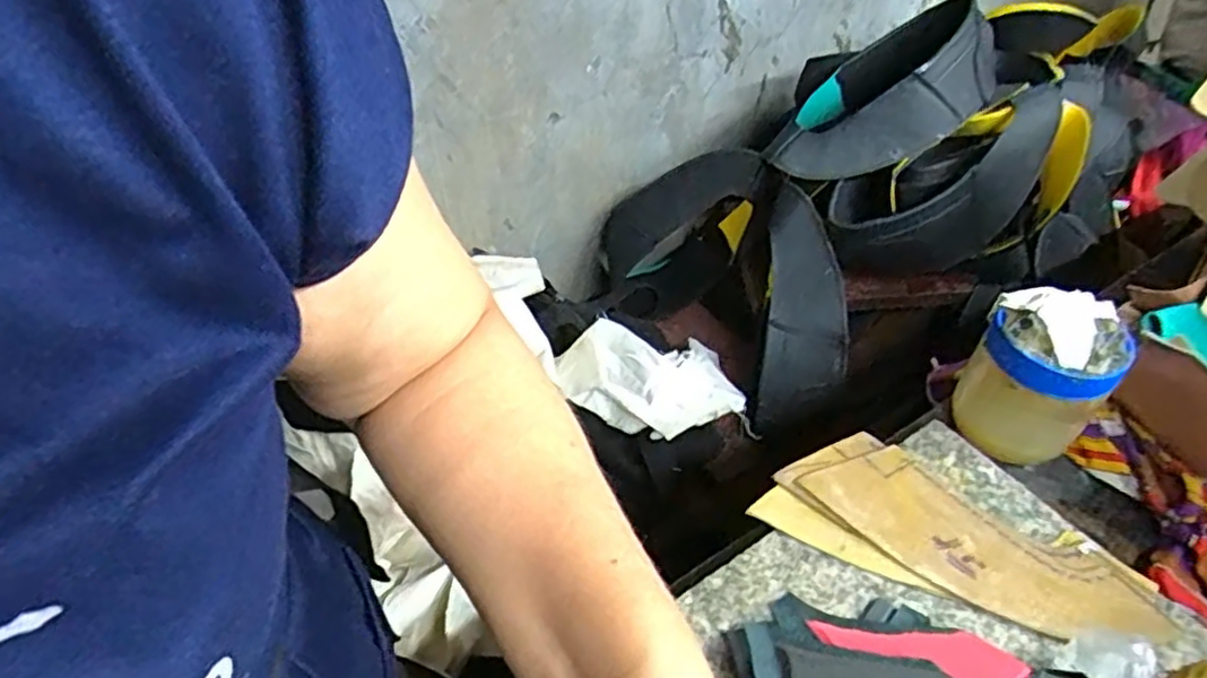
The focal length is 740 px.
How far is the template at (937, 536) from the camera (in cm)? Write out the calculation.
Edges: (792, 462), (1171, 640)
Physical size ≈ 23.7 cm
Apparent size = √((1171 − 792)² + (640 − 462)²) = 419 px
Depth = focal length × physical size ÷ apparent size = 740 × 23.7 ÷ 419 = 41.9 cm
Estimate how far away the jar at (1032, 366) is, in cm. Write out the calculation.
Edges: (1085, 292), (998, 461)
Physical size ≈ 11.7 cm
Apparent size = √((1085 − 998)² + (461 − 292)²) = 190 px
Depth = focal length × physical size ÷ apparent size = 740 × 11.7 ÷ 190 = 45.6 cm
